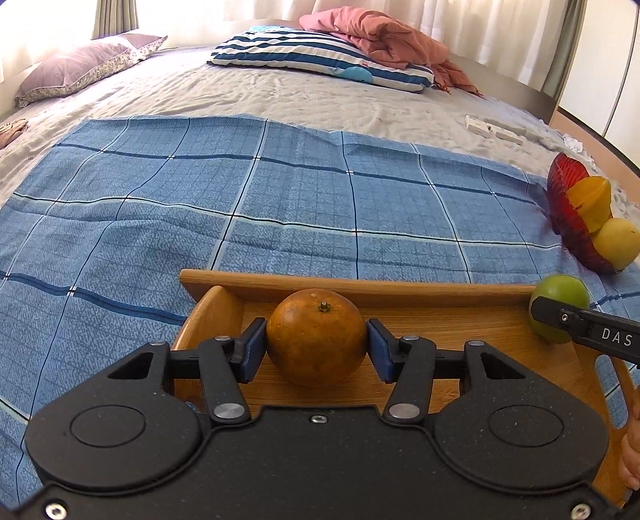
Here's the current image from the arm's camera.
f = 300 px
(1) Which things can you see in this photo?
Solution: There is a bed with pillows, a blue checked cloth, a wooden tray, an orange fruit, a green fruit, a red bowl with yellow fruit, and a black gripper.
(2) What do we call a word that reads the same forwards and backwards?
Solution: It is called a palindrome.
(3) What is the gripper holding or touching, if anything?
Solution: An orange, round fruit
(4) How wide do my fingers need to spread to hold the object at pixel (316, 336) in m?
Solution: ~0.046 m
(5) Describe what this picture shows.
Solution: A black gripper with blue pads is around an orange fruit over a wooden tray, with a blue checked cloth spread on a bed behind it.
